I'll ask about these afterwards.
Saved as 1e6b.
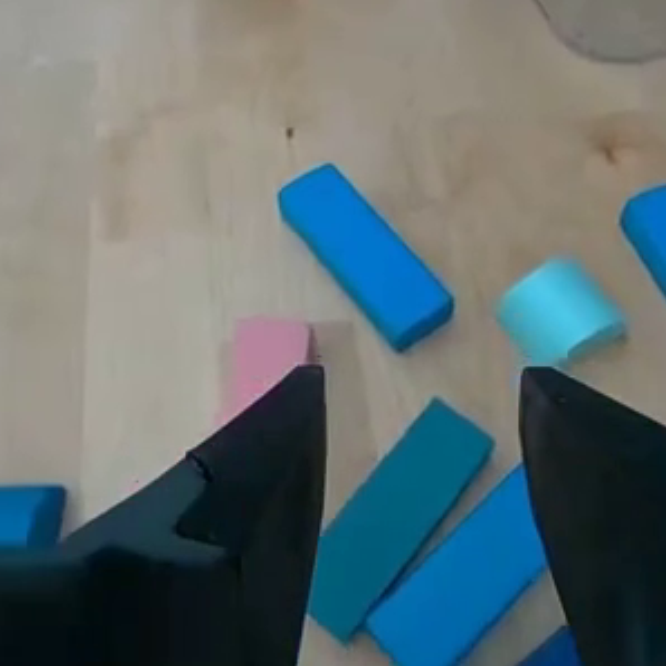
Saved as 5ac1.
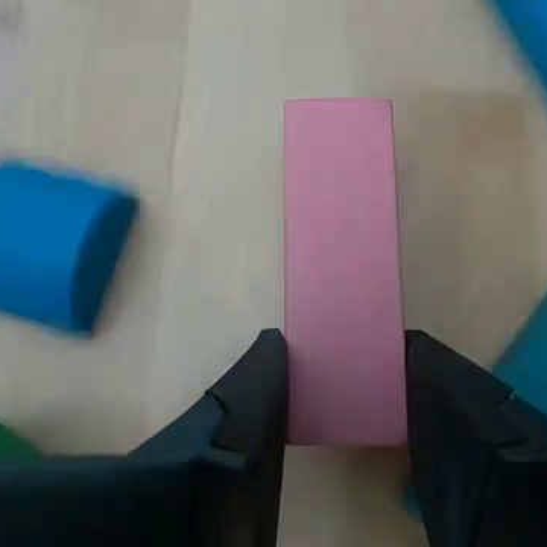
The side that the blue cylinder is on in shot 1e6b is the right.
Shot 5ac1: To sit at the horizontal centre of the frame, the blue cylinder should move right.
